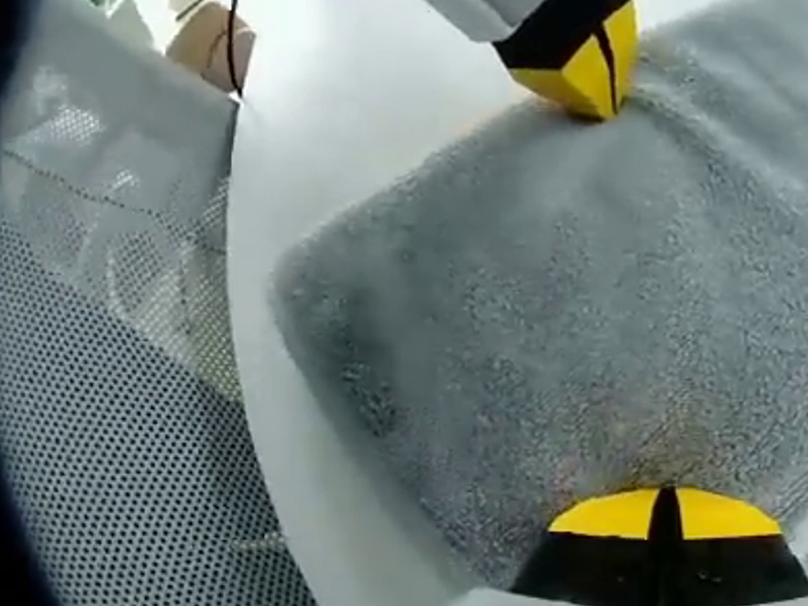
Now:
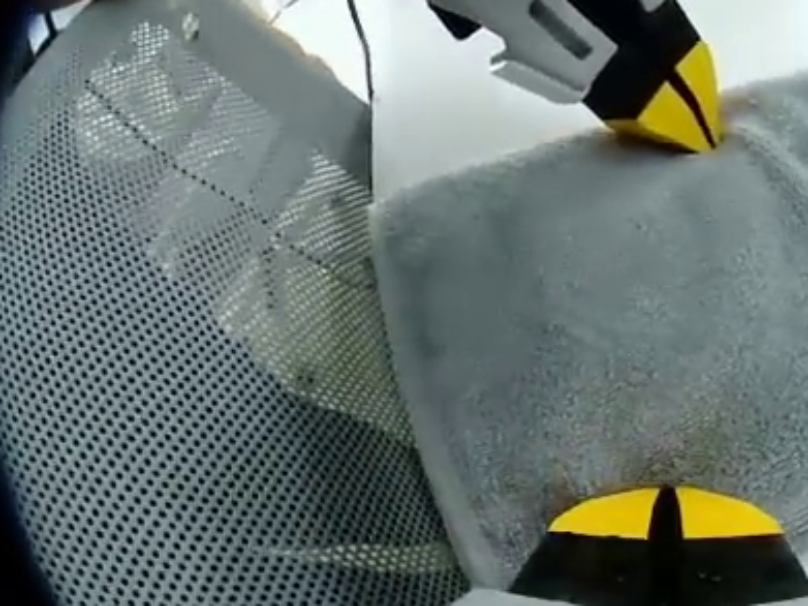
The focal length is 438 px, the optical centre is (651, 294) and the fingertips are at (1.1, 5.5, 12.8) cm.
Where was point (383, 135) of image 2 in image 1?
[245, 176]
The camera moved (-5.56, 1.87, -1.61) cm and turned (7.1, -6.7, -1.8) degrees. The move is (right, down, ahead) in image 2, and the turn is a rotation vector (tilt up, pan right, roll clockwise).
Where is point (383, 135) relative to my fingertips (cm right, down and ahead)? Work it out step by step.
Same point in image 1: (245, 176)
Lens distortion: too large to triangulate
Depth by eye ≈ 19.9 cm
Right of the camera ≈ -14.9 cm
Down from the camera ≈ -8.8 cm
Offset = (right, down, depth) − fingertips = (-14.9, -8.8, 19.9) − (1.1, 5.5, 12.8) = (-16.0, -14.3, 7.1) cm
Would closing now pinch that exact spot? no
